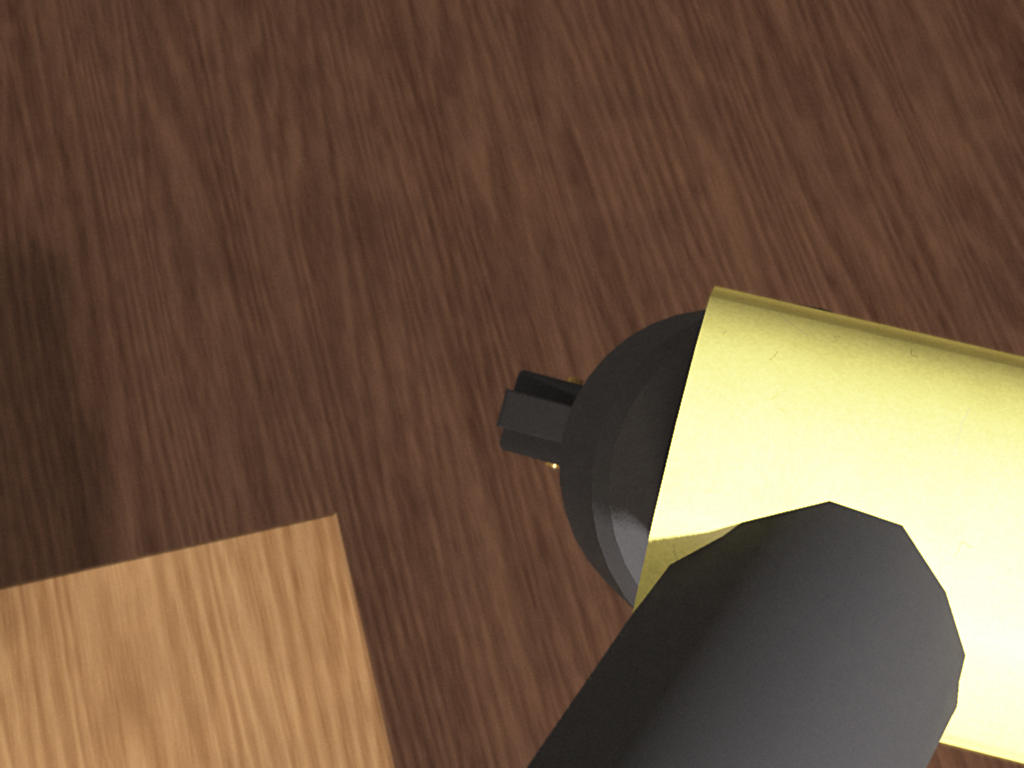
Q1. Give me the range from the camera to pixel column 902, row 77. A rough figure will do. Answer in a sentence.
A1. In camera coordinates, pixel column 902, row 77 has a depth of 212 centimetres.

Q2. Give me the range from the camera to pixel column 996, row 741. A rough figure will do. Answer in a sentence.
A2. In camera coordinates, pixel column 996, row 741 has a depth of 28 centimetres.

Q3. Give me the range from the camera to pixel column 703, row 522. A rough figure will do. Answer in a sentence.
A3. In camera coordinates, pixel column 703, row 522 has a depth of 27 centimetres.

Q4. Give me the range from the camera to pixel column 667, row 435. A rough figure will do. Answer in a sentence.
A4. In camera coordinates, pixel column 667, row 435 has a depth of 37 centimetres.

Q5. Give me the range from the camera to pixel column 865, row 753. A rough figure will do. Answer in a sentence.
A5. In camera coordinates, pixel column 865, row 753 has a depth of 25 centimetres.

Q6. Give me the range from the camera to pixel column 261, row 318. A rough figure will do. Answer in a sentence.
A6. In camera coordinates, pixel column 261, row 318 has a depth of 197 centimetres.

